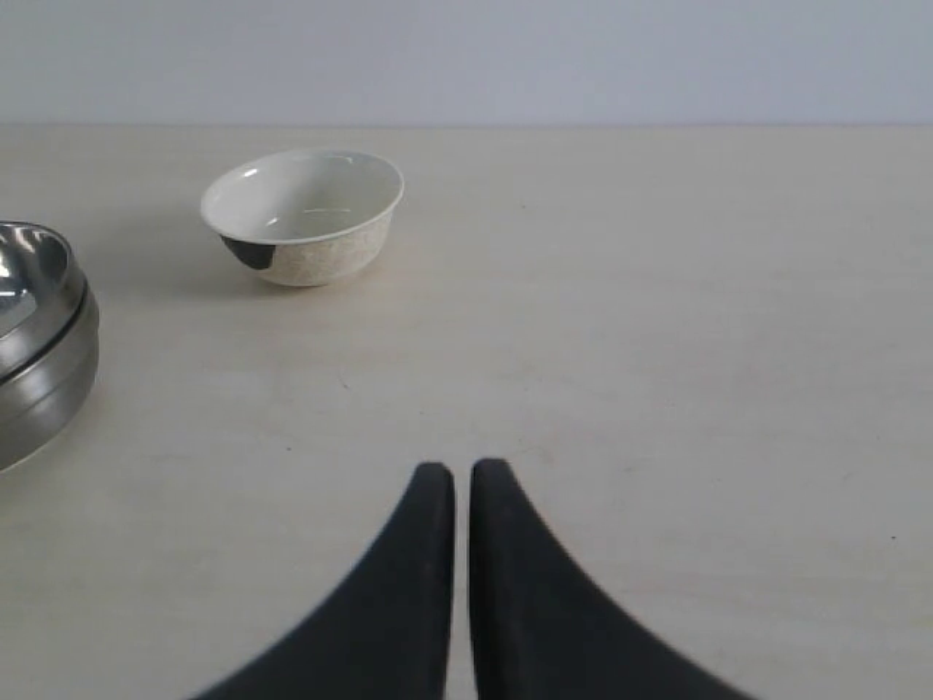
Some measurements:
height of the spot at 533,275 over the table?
0 millimeters
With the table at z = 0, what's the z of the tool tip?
163 millimeters
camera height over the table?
261 millimeters
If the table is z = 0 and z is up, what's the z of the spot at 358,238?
42 millimeters
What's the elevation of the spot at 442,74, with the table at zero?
49 millimeters
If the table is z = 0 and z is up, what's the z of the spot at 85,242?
0 millimeters
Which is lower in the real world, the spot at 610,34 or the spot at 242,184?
the spot at 242,184
